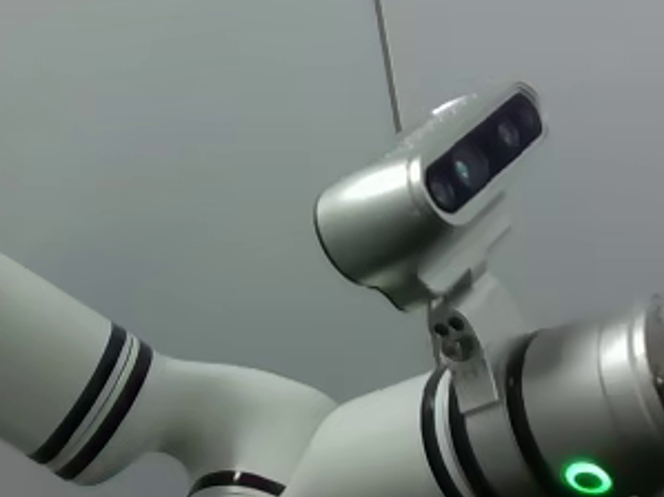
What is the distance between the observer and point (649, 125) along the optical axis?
0.757 metres

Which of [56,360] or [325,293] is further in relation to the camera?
[325,293]

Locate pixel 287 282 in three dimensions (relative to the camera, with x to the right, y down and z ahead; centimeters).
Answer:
(-2.4, 1.9, 73.5)

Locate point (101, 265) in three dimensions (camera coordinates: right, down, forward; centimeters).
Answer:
(-12.5, 0.9, 72.2)

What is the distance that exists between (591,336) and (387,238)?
0.075 m

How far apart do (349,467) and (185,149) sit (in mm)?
282

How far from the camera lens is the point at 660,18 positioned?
755mm

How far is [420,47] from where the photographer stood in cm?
73.9

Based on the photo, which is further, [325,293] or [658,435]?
[325,293]

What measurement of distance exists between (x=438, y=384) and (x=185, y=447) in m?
0.108

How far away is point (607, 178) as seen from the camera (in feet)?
2.477

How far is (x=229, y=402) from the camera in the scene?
0.522 meters

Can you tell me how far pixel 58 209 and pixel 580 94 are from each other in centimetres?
29.3

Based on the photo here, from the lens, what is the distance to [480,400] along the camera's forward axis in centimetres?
46.1

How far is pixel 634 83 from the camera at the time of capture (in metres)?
0.755

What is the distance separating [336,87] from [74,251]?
6.62 inches

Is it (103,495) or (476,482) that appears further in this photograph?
(103,495)

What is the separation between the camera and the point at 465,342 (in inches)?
18.22

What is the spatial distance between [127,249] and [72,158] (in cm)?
5.7

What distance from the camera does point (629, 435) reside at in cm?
43.6

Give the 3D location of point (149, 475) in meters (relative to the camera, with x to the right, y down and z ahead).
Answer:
(-0.100, 0.125, 0.731)
